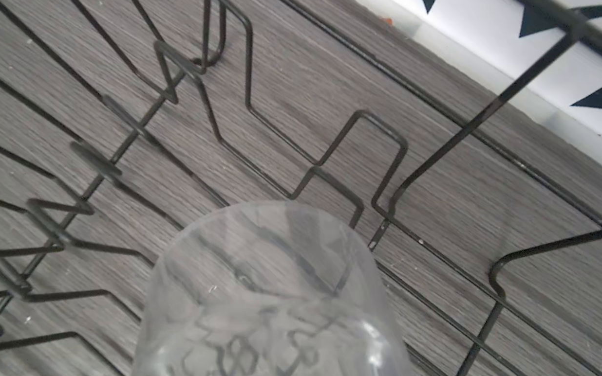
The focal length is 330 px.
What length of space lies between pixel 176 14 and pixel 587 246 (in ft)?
1.02

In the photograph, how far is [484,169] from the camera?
0.759 feet

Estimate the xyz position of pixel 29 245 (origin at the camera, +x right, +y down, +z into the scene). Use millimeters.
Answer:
(-169, 33, 185)

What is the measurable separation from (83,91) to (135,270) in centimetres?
11.8

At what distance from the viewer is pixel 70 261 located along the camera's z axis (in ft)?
0.61

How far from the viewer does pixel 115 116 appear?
0.691 ft

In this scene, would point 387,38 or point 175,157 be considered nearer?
point 175,157

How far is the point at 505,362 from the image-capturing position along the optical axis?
201mm

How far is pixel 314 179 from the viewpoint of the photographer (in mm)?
215

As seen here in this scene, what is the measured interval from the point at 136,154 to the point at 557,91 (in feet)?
0.99

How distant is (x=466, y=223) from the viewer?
0.723ft

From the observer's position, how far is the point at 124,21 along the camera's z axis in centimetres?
22.7

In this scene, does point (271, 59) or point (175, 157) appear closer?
point (175, 157)

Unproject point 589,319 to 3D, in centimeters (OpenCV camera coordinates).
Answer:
(17.9, 7.9, 21.5)

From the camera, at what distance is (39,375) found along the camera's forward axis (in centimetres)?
16.9

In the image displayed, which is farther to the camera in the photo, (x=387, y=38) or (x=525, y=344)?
(x=387, y=38)

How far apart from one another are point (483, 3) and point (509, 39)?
31mm

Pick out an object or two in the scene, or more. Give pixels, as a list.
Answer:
- clear glass (270, 356)
